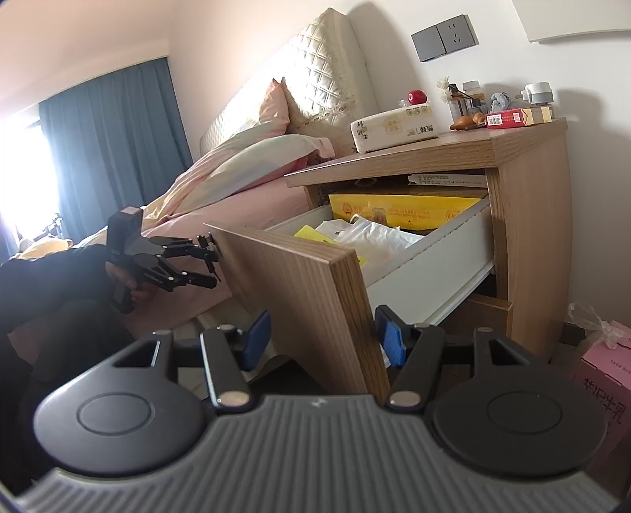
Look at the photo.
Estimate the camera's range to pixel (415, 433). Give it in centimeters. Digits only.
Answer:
4.5
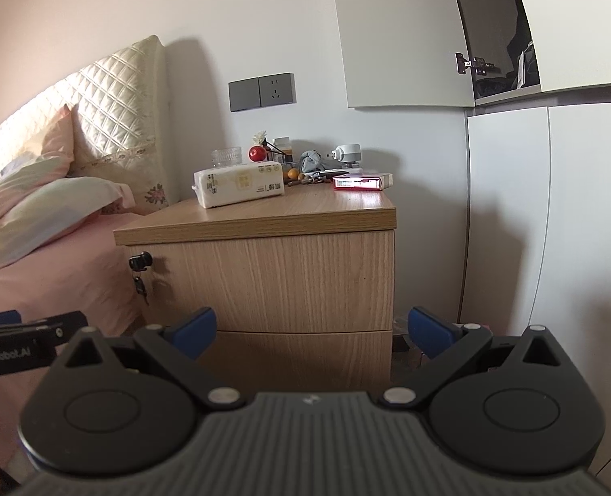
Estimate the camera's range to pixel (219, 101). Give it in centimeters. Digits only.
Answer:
74.3
